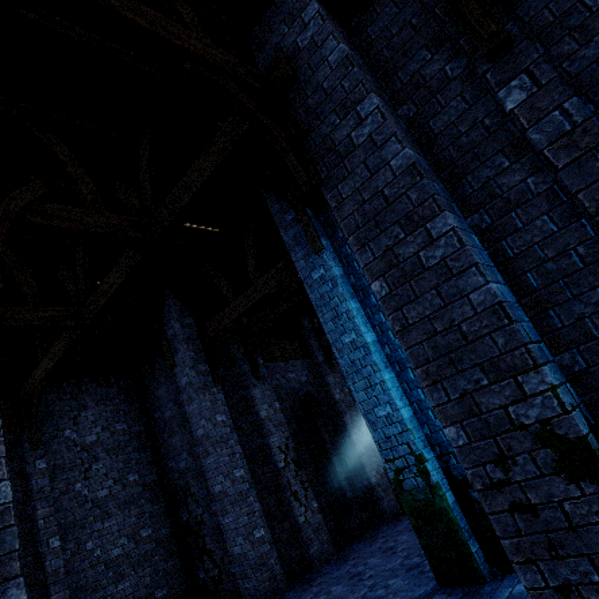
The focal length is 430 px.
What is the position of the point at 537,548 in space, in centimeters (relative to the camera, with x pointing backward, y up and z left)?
(-362, -199, -187)

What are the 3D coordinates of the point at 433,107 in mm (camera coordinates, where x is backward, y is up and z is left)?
(-4793, 2002, -1367)

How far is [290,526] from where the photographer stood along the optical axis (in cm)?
1159

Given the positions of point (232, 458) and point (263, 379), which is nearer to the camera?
point (232, 458)

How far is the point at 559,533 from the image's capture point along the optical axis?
3.53 m

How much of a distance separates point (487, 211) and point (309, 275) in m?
4.99

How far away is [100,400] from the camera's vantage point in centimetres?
1258

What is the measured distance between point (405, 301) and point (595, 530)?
7.39 feet

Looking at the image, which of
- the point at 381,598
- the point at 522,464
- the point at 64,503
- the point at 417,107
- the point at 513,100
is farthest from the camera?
the point at 64,503

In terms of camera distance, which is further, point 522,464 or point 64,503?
point 64,503

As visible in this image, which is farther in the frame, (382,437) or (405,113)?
(382,437)

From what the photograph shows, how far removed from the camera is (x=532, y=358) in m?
3.70

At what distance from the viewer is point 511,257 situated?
4283 mm

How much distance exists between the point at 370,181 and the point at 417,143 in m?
0.73

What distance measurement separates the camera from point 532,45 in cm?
421

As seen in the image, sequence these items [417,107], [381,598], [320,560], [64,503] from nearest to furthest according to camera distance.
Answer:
[417,107] → [381,598] → [64,503] → [320,560]

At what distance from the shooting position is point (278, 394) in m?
13.9

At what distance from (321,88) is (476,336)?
322 centimetres

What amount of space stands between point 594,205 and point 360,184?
6.56 feet

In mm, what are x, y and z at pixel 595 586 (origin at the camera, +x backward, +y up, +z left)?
(-3387, -2118, -2152)

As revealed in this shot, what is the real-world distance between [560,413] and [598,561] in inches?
42.3

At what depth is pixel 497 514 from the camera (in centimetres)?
380

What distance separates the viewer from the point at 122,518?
11.3 metres
